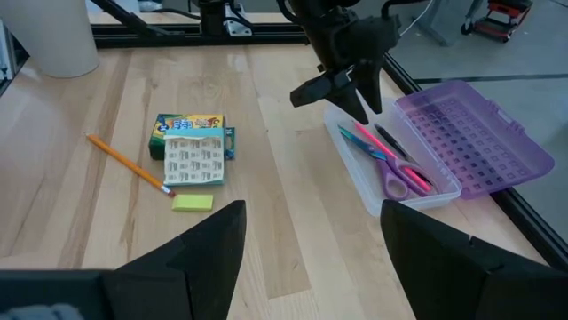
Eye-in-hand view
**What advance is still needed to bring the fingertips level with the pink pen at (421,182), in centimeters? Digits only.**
28.0

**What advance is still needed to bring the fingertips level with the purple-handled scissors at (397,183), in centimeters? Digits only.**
27.8

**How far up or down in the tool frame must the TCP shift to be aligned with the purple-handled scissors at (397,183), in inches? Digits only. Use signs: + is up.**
-4.7

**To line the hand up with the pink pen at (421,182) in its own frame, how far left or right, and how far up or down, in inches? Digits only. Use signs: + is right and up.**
7.2, -4.6

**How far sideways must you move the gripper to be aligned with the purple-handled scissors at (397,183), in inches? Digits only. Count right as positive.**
5.8

